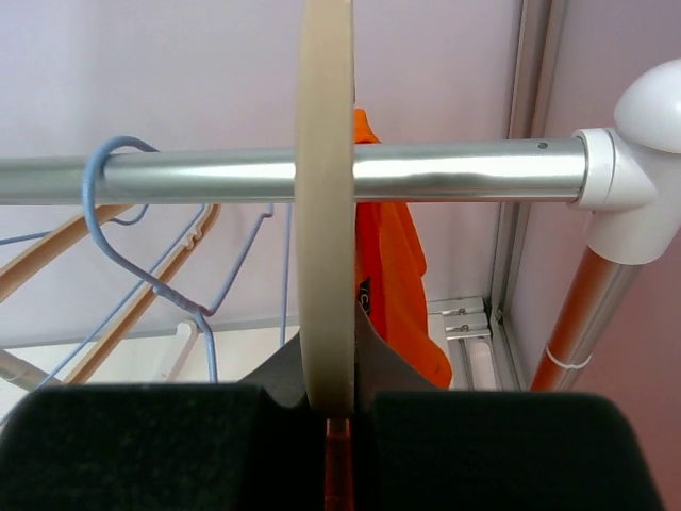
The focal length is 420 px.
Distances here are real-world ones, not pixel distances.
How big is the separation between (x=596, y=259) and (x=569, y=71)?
0.251m

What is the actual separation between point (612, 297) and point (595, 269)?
0.018 meters

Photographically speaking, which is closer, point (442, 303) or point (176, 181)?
point (176, 181)

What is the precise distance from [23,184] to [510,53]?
1.252ft

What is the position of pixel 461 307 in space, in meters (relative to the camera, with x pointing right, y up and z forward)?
(0.186, -0.079, 0.668)

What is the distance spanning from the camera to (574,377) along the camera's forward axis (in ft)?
0.714

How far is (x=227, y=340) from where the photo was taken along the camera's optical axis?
27.77 inches

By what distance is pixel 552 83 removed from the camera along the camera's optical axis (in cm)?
36.4

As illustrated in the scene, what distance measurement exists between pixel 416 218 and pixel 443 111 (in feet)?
0.502

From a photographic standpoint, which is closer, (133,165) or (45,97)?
(133,165)

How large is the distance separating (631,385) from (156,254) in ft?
1.869

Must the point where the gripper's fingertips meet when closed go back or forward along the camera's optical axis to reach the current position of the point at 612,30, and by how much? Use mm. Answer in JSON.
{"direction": "forward", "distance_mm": 118}

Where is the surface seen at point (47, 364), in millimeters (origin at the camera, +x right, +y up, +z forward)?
(-543, -194, 749)

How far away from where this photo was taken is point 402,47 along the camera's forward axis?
1.214ft

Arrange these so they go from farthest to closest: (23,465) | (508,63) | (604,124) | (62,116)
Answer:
1. (62,116)
2. (508,63)
3. (604,124)
4. (23,465)

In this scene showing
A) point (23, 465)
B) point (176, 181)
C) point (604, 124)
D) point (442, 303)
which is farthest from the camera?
point (442, 303)

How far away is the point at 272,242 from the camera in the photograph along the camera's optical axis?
569mm

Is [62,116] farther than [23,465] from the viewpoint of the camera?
Yes

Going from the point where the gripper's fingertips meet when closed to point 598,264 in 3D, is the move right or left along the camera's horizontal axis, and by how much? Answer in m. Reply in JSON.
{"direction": "right", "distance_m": 0.095}

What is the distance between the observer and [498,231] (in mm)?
536

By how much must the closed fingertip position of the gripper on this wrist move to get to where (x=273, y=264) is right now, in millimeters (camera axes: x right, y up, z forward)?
(-103, 7, 457)

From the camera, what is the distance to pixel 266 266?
609 mm

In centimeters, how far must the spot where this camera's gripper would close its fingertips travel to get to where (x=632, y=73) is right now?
24.2

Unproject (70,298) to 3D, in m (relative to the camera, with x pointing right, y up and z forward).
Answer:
(-0.450, -0.066, 0.675)

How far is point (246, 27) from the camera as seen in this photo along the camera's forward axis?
359mm

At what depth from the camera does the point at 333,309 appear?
63 millimetres

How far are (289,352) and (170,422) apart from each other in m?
0.066
